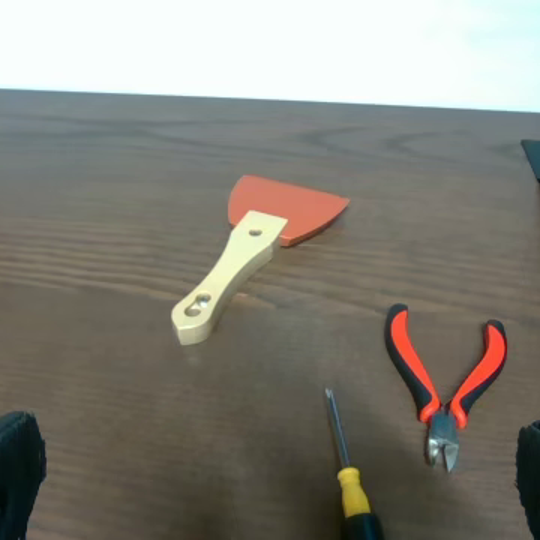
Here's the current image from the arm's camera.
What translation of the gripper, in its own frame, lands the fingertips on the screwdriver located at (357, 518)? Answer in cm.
3.4 cm to the right / 11.8 cm down / 7.2 cm forward.

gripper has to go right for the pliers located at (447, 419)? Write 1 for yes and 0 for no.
1

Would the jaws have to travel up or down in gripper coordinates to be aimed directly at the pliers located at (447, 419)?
Down.

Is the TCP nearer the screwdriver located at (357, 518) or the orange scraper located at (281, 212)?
The screwdriver.

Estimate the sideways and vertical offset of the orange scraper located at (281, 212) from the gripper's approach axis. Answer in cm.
0.1 cm to the left / 5.6 cm down.

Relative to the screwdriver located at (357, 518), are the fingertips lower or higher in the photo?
Higher.

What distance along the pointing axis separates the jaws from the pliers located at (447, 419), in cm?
~12.3 cm.

